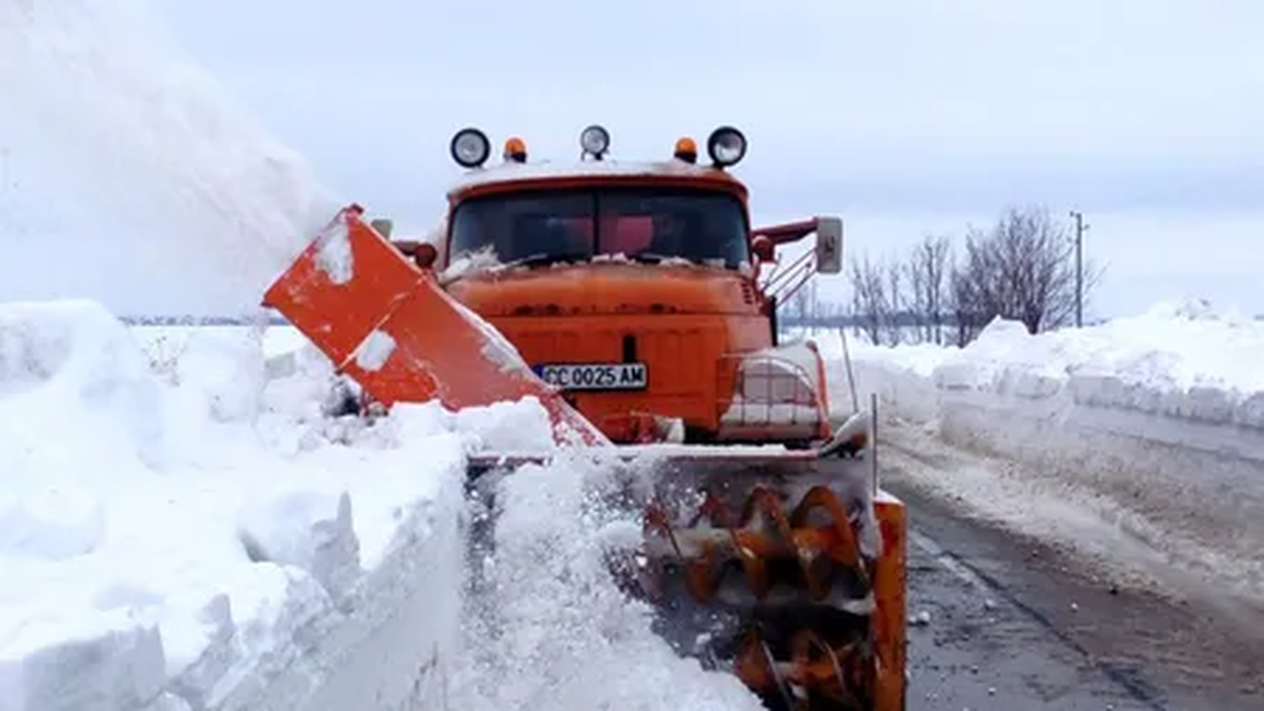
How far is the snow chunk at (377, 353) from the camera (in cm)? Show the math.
Endpoints: (388, 334), (360, 368)
Physical span ≈ 19.5 cm
Span in the image = √((388 - 360)² + (368 - 334)²) = 44 px
Focal length ≈ 1310 px
Depth = focal length · physical span / span in the image = 1310 · 19.5 / 44 = 580.6 cm
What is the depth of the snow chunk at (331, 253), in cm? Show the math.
Endpoints: (339, 214), (348, 281)
Physical span ≈ 30.5 cm
Span in the image = √((348 - 339)² + (281 - 214)²) = 68 px
Depth = focal length · physical span / span in the image = 1310 · 30.5 / 68 = 587.6 cm
